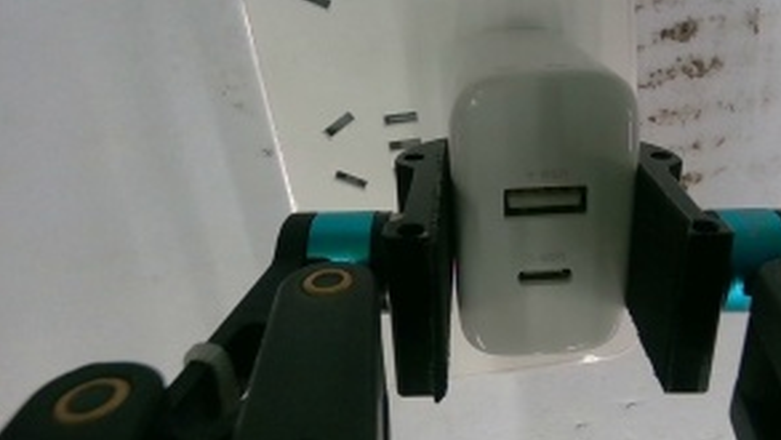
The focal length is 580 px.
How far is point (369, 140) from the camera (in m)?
0.136
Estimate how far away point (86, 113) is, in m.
0.158
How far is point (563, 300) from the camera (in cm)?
10.0
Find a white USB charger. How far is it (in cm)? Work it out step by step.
Pixel: (545, 230)
Edge pixels: (458, 213), (633, 202)
Apparent span = sqrt((633 - 458)**2 + (213 - 202)**2) = 175 px
Actual span ~ 2.9 cm
Distance from the camera = focal length * actual span / apparent span = 580 * 2.9 / 175 = 9.6 cm
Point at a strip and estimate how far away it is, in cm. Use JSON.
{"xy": [353, 17], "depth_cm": 12.6}
